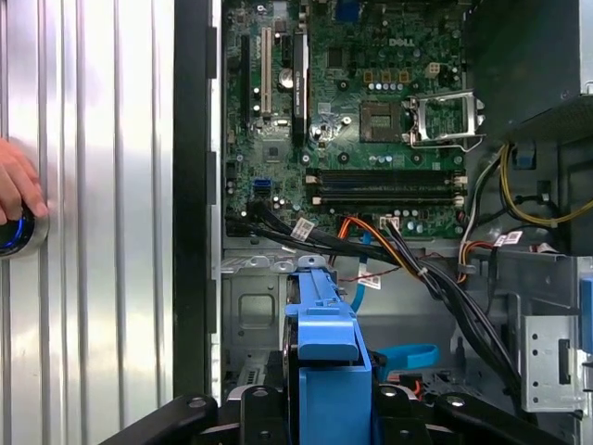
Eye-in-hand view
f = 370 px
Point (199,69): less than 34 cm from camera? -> yes
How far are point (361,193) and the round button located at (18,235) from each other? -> About 34.1 cm.
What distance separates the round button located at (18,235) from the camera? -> Looks like 36.0 cm.
